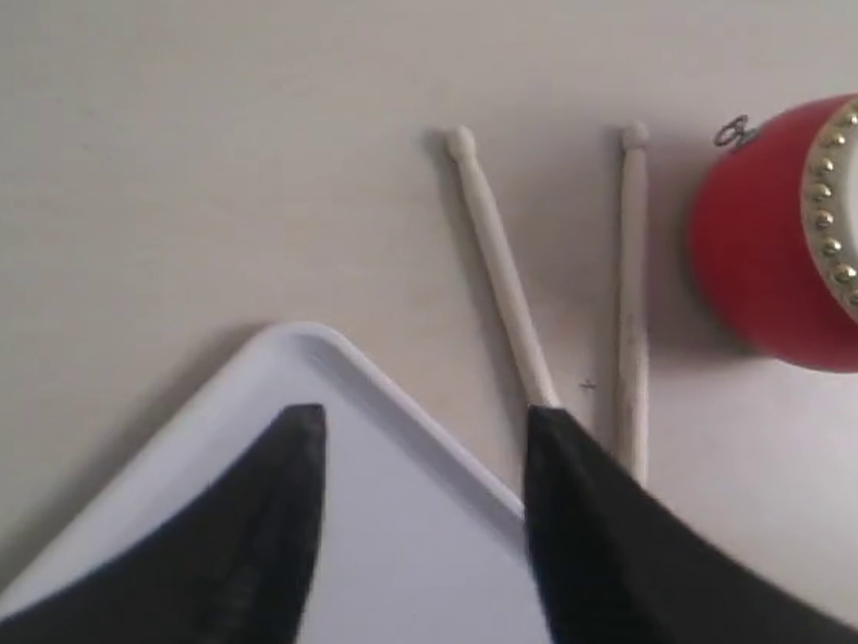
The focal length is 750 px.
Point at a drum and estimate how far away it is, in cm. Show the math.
Location: (805, 216)
Edges: (803, 104), (803, 364)
Apparent span = 364 - 104 = 260 px
Physical span ≈ 12.5 cm
Depth = focal length * physical span / apparent span = 750 * 12.5 / 260 = 36.1 cm
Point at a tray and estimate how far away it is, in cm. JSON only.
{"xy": [421, 575], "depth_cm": 34.8}
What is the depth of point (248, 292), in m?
0.348
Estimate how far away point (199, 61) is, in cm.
36.1
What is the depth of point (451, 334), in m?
0.373
